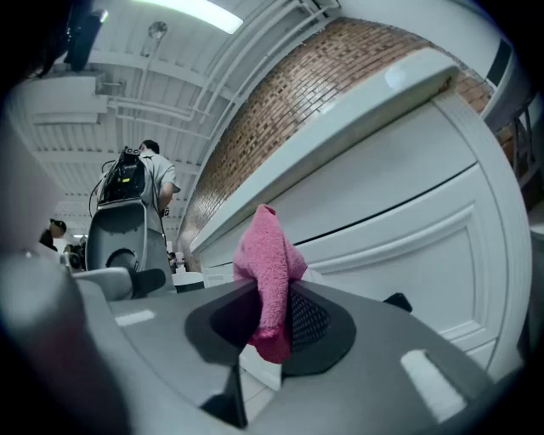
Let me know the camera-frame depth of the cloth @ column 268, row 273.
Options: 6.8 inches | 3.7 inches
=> 3.7 inches
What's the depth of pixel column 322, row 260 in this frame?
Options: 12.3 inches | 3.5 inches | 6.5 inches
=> 6.5 inches
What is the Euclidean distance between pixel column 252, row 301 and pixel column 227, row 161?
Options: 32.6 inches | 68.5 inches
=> 68.5 inches
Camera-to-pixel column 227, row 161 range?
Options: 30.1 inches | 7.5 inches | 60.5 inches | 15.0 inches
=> 60.5 inches
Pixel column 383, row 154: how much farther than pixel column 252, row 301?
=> 1.3 inches
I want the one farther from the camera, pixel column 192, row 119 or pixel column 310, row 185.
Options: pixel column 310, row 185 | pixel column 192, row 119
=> pixel column 192, row 119
